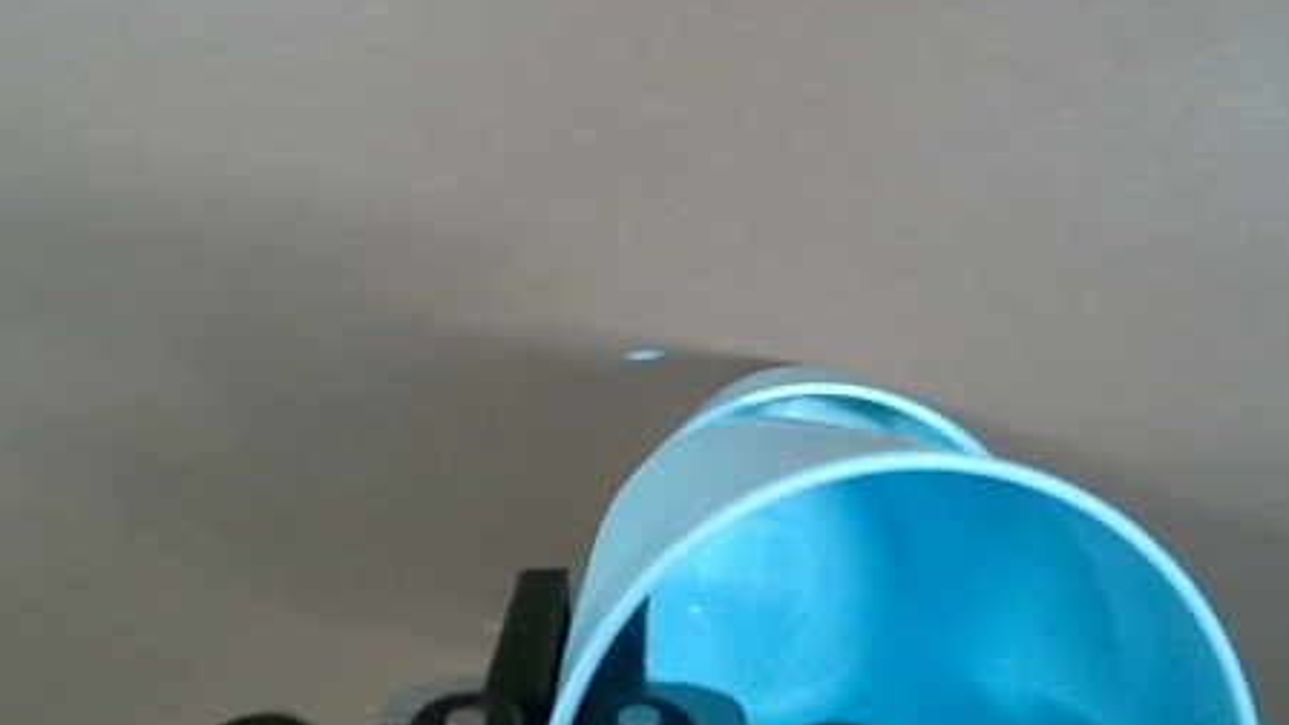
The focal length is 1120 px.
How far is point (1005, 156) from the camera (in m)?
0.27
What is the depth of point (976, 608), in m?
0.17
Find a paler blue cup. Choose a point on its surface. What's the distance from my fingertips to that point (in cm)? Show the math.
Where the fingertips would meet: at (580, 678), depth: about 16.4 cm
Paler blue cup: at (830, 559), depth: about 20.7 cm
Forward = object depth - fingertip depth = 20.7 - 16.4 = 4.3 cm
Right of the fingertips: about 4.4 cm
Down from the fingertips: about -0.6 cm
Distance = sqrt(forward^2 + right^2 + down^2) = sqrt(4.3^2 + 4.4^2 + (-0.6)^2) = 6.2 cm
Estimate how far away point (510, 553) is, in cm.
28.1
